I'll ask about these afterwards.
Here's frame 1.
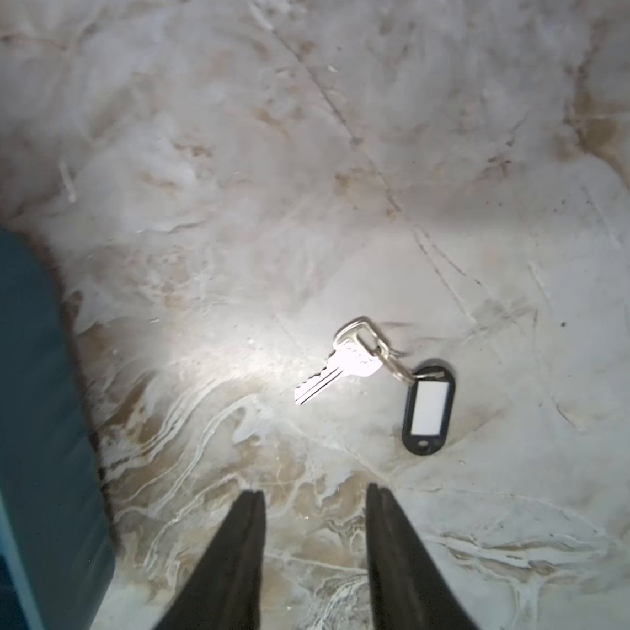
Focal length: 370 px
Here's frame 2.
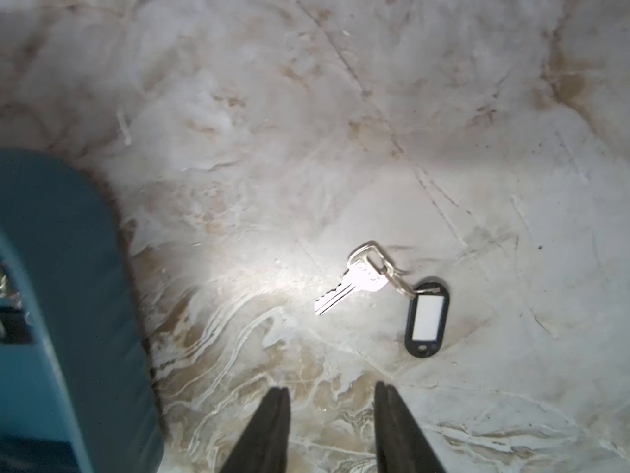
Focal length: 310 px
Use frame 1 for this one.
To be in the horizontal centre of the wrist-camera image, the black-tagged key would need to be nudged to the left.
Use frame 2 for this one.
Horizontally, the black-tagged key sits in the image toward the right.
